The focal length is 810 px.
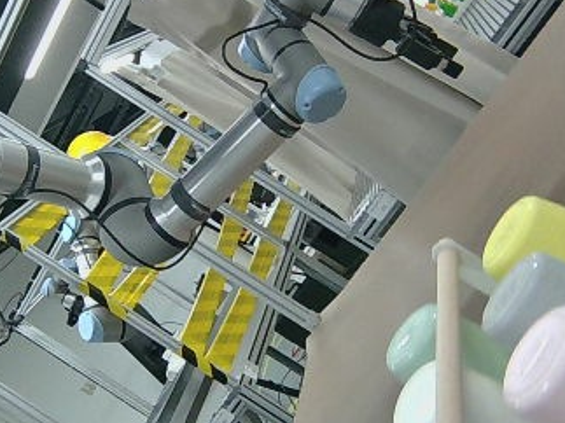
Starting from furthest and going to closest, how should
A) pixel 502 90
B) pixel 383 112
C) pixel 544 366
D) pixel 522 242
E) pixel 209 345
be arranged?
pixel 209 345
pixel 383 112
pixel 502 90
pixel 522 242
pixel 544 366

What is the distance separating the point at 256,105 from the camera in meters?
1.227

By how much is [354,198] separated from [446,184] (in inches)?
44.34

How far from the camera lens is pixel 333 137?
223.7 centimetres

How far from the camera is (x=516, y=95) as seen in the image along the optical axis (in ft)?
4.664

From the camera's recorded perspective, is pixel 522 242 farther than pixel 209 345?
No

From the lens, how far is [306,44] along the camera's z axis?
47.68 inches

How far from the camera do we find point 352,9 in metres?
1.213

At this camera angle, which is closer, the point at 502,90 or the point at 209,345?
the point at 502,90

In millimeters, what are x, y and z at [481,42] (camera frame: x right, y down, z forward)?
(496, -424, 2092)

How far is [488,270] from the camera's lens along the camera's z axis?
0.521 m

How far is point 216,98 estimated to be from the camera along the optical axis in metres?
2.582

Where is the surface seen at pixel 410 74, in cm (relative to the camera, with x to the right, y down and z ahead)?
(32.1, -34.8, 209.4)

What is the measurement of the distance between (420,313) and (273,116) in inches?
26.65

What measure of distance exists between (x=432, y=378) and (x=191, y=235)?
0.956 m

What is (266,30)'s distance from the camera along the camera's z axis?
122.8cm

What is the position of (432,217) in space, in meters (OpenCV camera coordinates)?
(0.257, 0.010, 1.433)

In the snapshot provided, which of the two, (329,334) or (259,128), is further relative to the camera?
(329,334)

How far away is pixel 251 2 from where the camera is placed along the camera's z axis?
208.9 centimetres

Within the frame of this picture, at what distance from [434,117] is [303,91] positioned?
107.6 cm

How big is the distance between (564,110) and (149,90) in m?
1.631

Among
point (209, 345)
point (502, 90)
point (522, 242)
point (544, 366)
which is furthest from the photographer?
point (209, 345)

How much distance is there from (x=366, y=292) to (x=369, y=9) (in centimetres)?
57.1
